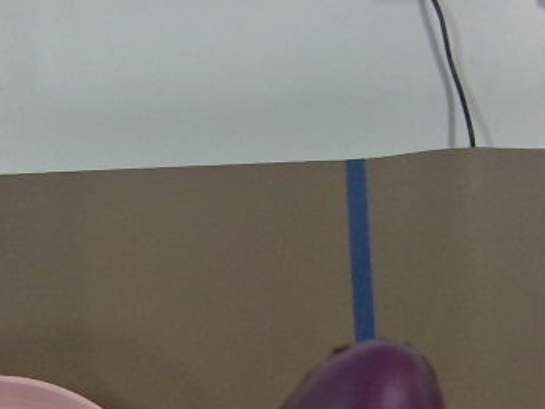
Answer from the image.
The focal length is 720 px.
The camera sees the surface at (x=241, y=241) at a depth of 0.37 meters.
In this image, the depth of the surface at (x=63, y=375) is roughly 0.37 meters.
The vector from the surface at (x=161, y=275) to the surface at (x=466, y=294) has a length of 0.15 meters.
